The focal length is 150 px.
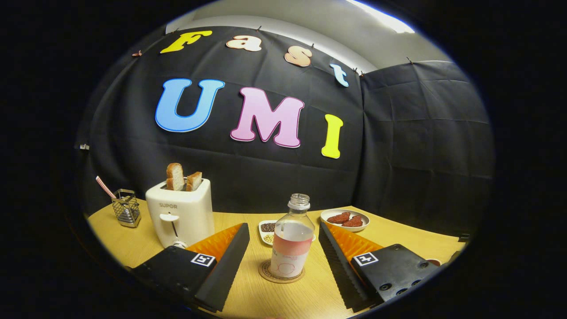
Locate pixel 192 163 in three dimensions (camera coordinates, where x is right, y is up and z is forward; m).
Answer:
(-0.365, 0.010, 0.470)

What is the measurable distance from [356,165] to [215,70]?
109.8 cm

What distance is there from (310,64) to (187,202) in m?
1.042

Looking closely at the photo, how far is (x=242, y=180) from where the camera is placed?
576mm

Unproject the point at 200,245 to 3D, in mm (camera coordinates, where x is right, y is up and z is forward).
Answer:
(-71, -75, 85)

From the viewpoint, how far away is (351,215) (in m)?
0.566

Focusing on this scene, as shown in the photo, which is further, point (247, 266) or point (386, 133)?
point (386, 133)

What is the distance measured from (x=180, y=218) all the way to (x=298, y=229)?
188mm

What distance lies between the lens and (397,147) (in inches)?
32.02

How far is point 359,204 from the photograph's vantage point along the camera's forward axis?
999 mm

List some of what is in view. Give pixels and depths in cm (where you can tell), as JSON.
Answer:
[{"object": "white toaster", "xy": [180, 217], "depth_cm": 17.3}, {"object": "round cork coaster", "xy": [285, 280]}, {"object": "wooden table", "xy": [274, 297]}, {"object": "clear plastic bottle", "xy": [292, 241]}, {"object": "wire holder", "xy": [126, 207]}]

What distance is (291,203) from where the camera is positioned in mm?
180

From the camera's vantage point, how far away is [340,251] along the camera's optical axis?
85 millimetres

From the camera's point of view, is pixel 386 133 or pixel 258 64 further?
pixel 386 133

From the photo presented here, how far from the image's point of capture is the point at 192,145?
0.465 m

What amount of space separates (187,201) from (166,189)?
0.095 m

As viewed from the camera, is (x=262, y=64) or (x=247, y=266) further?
(x=262, y=64)

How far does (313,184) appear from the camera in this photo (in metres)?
0.771
